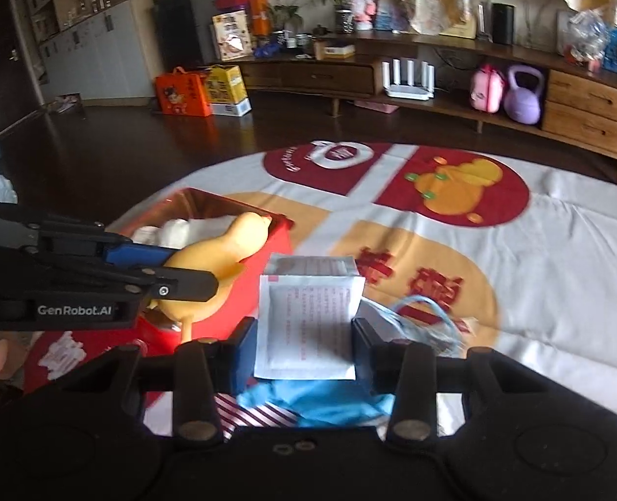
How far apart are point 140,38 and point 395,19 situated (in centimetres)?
197.1

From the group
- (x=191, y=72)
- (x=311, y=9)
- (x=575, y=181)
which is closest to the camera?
(x=575, y=181)

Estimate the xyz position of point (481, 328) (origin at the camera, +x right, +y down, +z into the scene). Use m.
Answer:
(0.171, 0.078, 0.329)

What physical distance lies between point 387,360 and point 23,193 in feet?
9.405

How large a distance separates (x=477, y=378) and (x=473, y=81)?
174.2 cm

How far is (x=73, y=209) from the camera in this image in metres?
1.712

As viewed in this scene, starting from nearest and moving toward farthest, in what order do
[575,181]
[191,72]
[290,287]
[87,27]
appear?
1. [290,287]
2. [575,181]
3. [191,72]
4. [87,27]

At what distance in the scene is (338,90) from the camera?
182.9 centimetres

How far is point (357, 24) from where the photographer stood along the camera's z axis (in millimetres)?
1719

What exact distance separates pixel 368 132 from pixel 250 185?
1.369m

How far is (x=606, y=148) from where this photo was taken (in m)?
1.180

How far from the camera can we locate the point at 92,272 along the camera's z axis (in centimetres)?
14.1

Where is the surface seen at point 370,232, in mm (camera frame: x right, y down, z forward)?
(79, -23, 462)

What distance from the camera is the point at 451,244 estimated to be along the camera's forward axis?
42.7cm

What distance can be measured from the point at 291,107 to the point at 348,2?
76.8 cm

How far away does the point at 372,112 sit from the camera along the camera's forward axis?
198.1 cm

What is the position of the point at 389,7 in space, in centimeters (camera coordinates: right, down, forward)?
(44.1, -131.3, 162.7)

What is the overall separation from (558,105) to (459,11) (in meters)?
0.655

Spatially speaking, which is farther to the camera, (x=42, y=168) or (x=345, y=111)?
(x=42, y=168)

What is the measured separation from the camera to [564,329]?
30.9 cm

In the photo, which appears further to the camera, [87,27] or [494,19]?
[87,27]

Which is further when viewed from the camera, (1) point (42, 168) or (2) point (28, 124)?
(2) point (28, 124)

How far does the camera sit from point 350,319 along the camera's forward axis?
0.466ft
